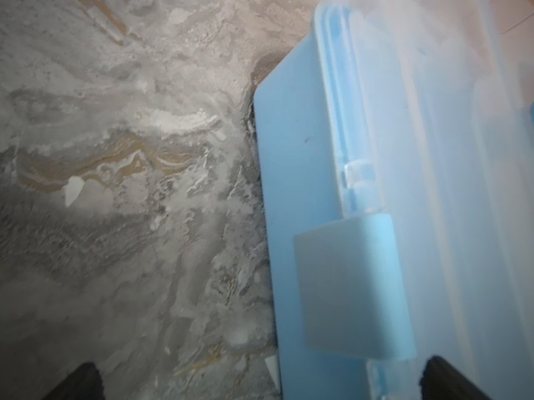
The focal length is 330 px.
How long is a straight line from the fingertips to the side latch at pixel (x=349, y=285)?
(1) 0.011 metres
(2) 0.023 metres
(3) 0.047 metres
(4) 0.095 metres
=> (3) 0.047 metres
